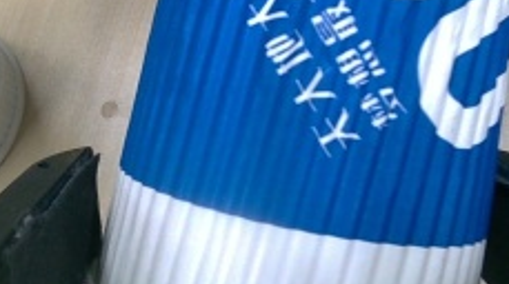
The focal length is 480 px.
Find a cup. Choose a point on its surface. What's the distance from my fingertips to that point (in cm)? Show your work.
Where the fingertips would meet: at (274, 176), depth: about 11.4 cm
Cup: at (283, 282), depth: about 5.6 cm
Ahead = object depth - fingertip depth = 5.6 - 11.4 = -5.8 cm
Right of the fingertips: about -0.4 cm
Down from the fingertips: about 0.9 cm
Distance = sqrt(ahead^2 + right^2 + down^2) = sqrt((-5.8)^2 + (-0.4)^2 + 0.9^2) = 5.9 cm
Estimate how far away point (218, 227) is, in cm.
6.2
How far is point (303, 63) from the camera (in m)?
0.061
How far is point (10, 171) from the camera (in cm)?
16.7
